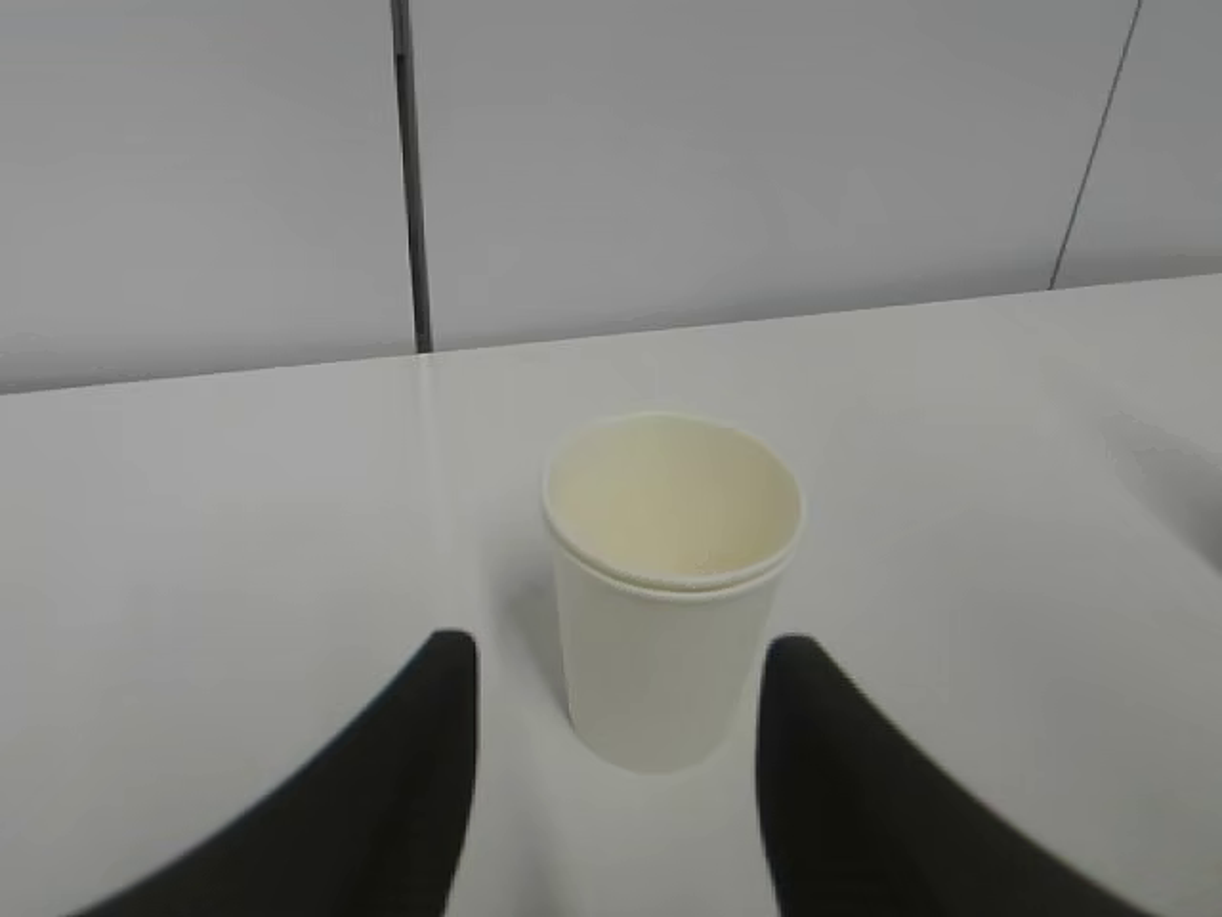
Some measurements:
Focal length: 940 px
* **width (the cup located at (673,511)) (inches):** 2.3
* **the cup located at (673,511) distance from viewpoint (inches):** 11.5
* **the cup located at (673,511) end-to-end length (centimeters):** 10.0
